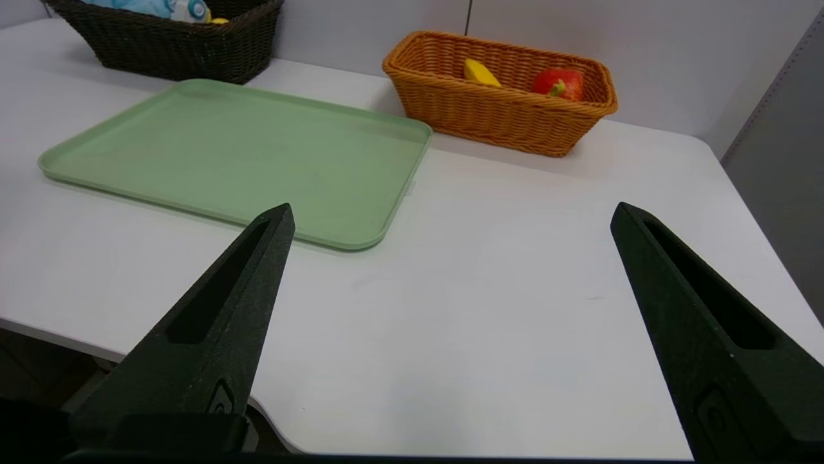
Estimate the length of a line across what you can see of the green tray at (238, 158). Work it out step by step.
True size ≈ 38.2 cm
Opposite edges: (91, 127), (406, 190)
Apparent size = √((406 - 91)² + (190 - 127)²) = 321 px
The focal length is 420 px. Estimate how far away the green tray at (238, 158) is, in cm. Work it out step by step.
Depth = focal length × true size / apparent size = 420 × 38.2 / 321 = 50.0 cm
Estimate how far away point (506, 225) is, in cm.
43.6
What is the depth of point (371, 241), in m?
0.39
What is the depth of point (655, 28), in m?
0.57
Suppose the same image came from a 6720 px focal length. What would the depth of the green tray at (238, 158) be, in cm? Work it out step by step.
Depth = focal length × true size / apparent size = 6720 × 38.2 / 321 = 799.7 cm
